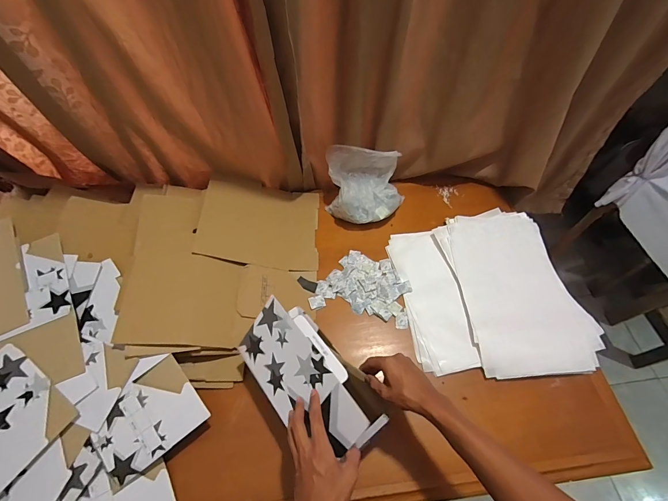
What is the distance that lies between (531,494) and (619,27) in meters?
0.858

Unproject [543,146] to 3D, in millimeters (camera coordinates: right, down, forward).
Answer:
(507, -252, 790)

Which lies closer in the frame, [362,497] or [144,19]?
[144,19]

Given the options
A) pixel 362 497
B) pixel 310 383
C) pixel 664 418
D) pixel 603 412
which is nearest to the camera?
pixel 310 383

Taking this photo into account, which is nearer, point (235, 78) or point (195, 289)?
point (235, 78)

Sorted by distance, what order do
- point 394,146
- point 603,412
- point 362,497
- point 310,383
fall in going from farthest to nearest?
point 394,146 → point 603,412 → point 362,497 → point 310,383

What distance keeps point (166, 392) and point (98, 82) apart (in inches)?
24.19

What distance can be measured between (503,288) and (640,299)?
1115 mm

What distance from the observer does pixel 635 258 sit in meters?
1.438

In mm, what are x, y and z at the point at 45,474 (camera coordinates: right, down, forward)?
(-501, 389, 565)

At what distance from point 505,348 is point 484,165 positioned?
524 mm

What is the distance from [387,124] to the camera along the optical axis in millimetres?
822

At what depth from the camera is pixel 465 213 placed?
950 millimetres

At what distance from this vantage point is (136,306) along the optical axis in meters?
0.671

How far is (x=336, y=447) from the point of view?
1.607ft

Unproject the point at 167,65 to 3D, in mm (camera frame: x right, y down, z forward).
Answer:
(-314, -348, 613)

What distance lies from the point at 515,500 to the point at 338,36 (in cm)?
80.7

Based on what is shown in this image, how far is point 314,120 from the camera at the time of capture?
2.599ft

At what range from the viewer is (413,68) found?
27.42 inches

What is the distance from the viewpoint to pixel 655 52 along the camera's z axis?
686 mm

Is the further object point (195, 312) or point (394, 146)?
point (394, 146)

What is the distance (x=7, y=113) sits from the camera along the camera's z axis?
0.730 m

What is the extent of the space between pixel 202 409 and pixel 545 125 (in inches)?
37.79
